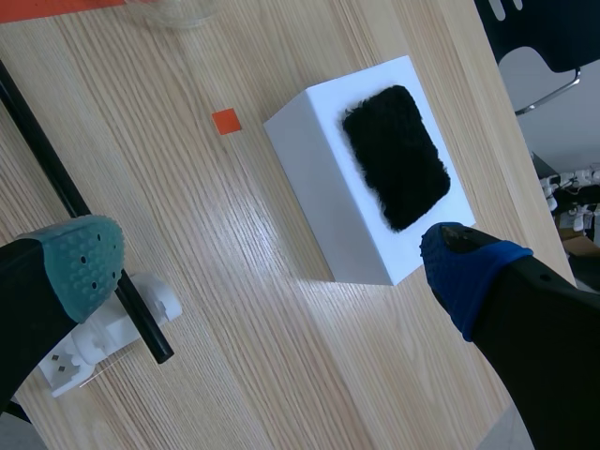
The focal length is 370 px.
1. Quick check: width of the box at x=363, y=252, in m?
0.128
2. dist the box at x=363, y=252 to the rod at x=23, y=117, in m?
0.243
